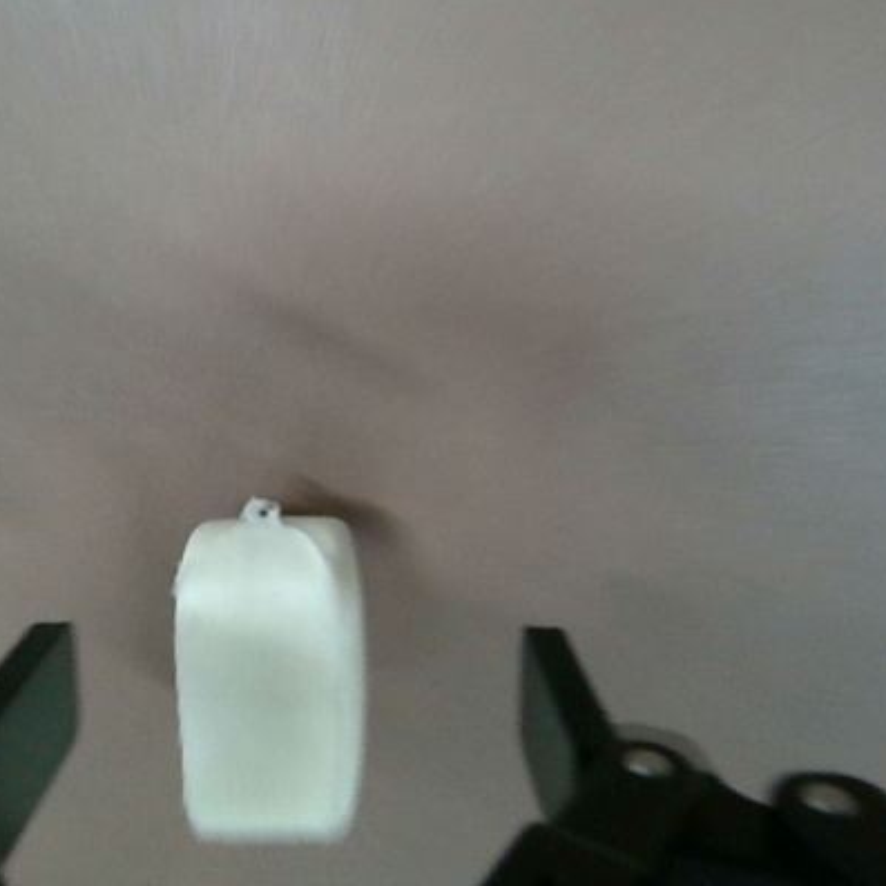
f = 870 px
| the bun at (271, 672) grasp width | 3.7 cm. |
